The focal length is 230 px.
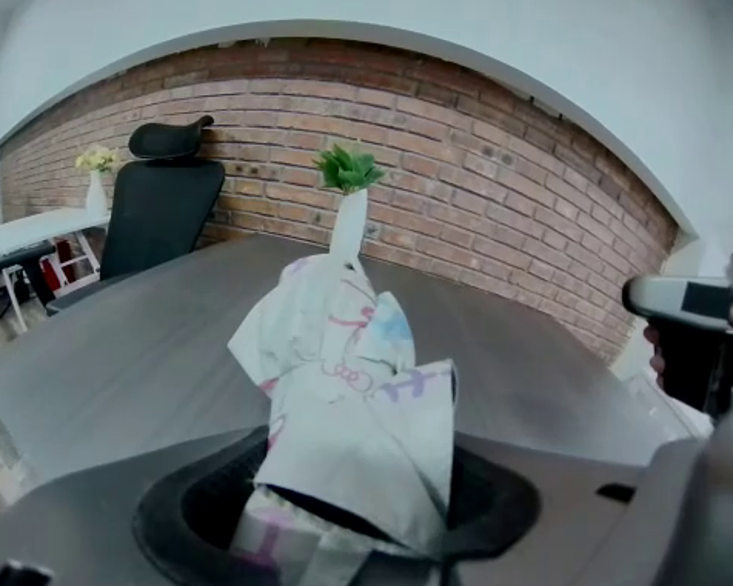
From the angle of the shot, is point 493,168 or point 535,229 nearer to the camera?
point 493,168

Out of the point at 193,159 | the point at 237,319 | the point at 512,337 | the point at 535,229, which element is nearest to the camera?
the point at 237,319

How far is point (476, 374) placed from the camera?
325mm

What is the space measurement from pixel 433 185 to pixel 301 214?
0.438m

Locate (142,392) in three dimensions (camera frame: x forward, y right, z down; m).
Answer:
(0.141, -0.199, 0.087)

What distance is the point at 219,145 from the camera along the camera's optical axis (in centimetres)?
66.0

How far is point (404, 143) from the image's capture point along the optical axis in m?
0.664

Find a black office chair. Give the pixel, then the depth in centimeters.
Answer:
(160, 206), 56.5 centimeters

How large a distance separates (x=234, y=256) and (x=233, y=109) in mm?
577

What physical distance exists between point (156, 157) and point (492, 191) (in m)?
1.123

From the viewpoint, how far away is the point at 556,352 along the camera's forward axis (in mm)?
500

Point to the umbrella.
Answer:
(344,392)

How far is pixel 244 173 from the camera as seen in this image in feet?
2.287

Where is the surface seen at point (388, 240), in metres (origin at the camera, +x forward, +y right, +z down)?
(0.772, 0.075, -0.175)

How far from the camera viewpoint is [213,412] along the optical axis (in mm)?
156

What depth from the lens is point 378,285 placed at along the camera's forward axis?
0.555 metres

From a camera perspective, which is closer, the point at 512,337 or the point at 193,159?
the point at 512,337

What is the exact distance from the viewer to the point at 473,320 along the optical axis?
0.525 metres

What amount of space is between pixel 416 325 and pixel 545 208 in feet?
2.320
